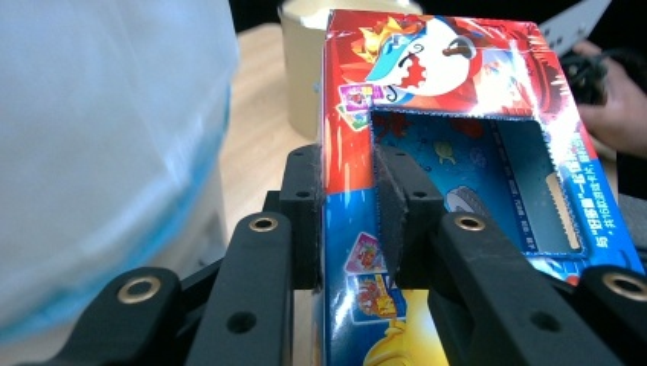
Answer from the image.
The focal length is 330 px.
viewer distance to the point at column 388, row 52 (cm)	14.2
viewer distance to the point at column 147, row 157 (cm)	10.8
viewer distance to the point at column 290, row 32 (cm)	31.5
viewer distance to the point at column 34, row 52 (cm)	6.6
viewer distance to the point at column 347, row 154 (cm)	10.7
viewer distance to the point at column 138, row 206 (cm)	10.8
